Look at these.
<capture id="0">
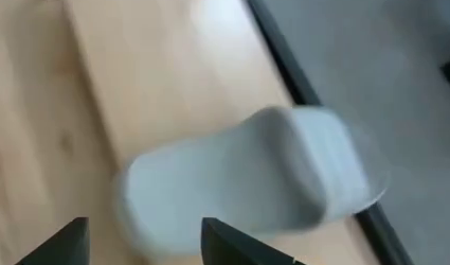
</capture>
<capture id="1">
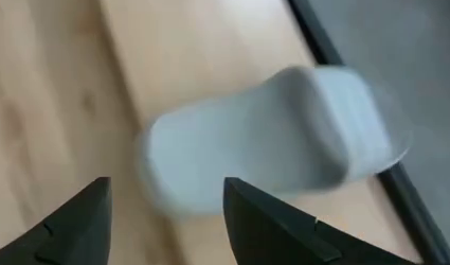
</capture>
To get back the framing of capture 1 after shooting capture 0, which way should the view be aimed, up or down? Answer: Down
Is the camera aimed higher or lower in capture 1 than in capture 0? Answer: Lower
